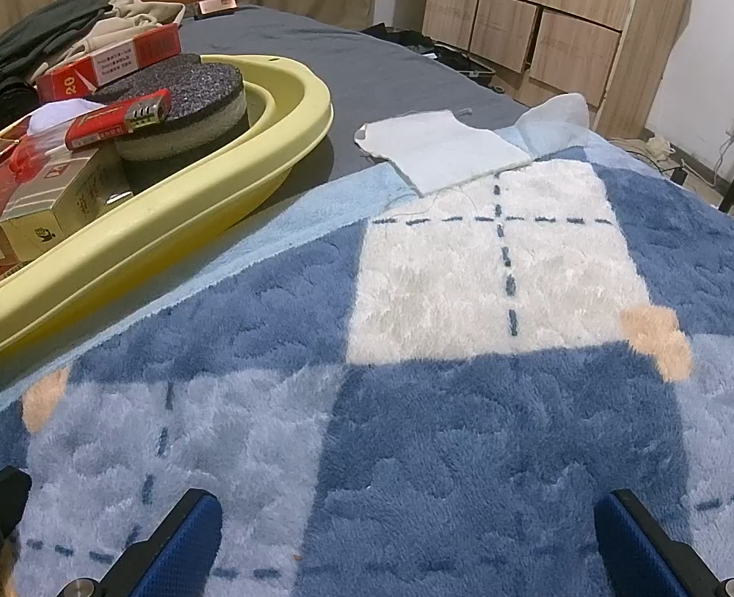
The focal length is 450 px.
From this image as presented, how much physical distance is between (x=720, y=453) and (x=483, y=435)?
7.8cm

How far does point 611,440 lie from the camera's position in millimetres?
110

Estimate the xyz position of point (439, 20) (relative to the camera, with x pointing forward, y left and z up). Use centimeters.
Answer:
(196.8, -31.9, 140.9)

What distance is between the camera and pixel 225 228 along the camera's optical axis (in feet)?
0.643

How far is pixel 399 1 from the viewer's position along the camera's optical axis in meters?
2.101

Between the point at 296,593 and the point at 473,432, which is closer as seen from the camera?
the point at 296,593

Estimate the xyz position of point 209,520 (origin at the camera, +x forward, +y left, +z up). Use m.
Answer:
(0.098, 0.040, -0.053)

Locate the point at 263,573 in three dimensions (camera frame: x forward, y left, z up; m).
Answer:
(0.092, 0.026, -0.064)

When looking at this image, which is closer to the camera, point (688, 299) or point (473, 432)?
point (473, 432)

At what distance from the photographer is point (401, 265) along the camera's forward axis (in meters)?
0.164

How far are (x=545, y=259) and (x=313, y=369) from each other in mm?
96

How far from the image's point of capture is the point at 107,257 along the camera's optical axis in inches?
6.03

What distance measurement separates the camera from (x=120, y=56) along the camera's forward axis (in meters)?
0.232

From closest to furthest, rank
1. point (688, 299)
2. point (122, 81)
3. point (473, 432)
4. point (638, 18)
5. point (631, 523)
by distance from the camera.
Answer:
1. point (631, 523)
2. point (473, 432)
3. point (688, 299)
4. point (122, 81)
5. point (638, 18)

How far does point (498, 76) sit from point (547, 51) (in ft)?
0.955

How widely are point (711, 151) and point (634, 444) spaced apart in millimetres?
2020

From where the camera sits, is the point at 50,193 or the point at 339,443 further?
the point at 50,193

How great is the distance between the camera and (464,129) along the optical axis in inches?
9.69

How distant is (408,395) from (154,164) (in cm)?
16.5

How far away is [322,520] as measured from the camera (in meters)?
0.103

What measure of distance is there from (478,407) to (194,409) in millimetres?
86

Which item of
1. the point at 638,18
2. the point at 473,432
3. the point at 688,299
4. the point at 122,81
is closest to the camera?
the point at 473,432

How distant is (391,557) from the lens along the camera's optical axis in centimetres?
9.4
